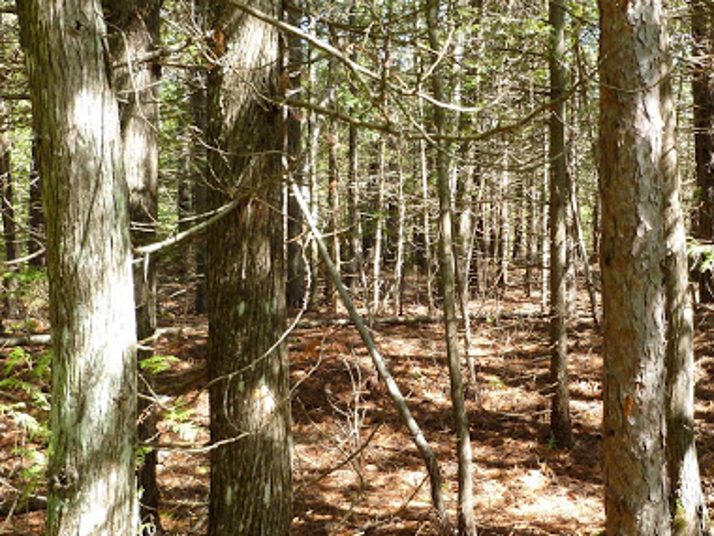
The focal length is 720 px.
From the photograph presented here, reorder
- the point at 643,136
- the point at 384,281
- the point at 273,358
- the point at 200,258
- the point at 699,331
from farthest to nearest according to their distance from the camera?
the point at 200,258 → the point at 384,281 → the point at 699,331 → the point at 273,358 → the point at 643,136

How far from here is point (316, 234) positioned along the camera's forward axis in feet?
12.7

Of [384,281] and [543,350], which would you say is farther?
[384,281]

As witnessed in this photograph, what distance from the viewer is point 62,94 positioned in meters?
2.69

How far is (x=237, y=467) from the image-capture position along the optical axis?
13.1 feet

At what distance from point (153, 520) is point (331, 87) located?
7.47m

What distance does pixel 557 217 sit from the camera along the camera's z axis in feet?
30.0

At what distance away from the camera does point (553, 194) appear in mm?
9053

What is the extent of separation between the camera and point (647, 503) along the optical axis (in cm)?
331

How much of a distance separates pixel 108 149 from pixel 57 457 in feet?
3.69

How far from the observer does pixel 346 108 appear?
1379 cm

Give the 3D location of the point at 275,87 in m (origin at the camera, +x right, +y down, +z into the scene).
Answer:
(-0.45, -1.01, 4.18)

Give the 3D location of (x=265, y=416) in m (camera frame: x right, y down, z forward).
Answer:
(-0.50, 0.84, 4.04)

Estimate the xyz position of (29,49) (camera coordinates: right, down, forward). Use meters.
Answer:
(-1.15, -0.76, 2.71)

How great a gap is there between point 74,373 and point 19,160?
68.1 ft

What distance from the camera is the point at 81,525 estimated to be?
2.58m

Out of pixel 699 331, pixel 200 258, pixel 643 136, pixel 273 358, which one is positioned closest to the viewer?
pixel 643 136

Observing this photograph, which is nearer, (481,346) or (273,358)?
(273,358)

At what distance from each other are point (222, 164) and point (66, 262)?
159 cm

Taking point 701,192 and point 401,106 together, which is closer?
point 401,106

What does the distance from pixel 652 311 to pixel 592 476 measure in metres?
5.88

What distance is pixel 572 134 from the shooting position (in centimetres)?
1085

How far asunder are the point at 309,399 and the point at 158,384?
231 inches
